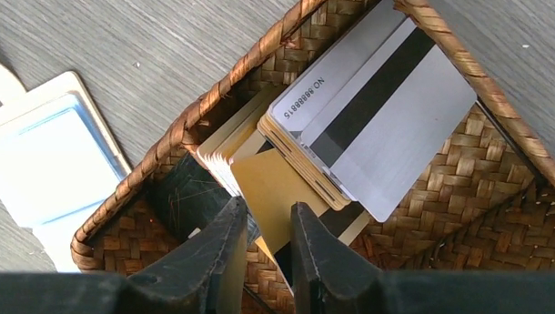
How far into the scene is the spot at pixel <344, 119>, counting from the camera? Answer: 15.2 cm
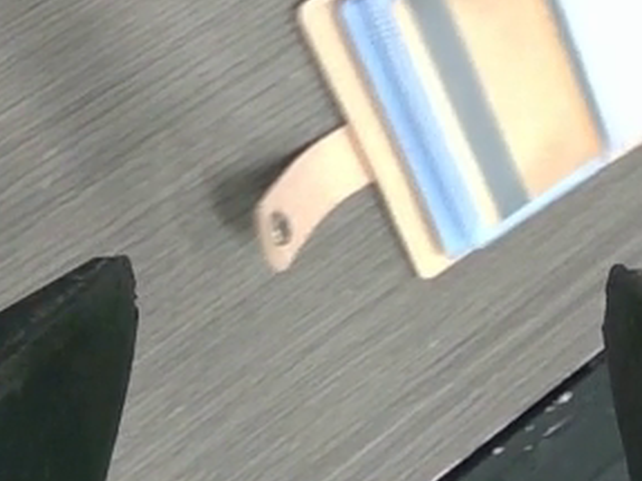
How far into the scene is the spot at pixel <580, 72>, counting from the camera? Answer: 32.9 cm
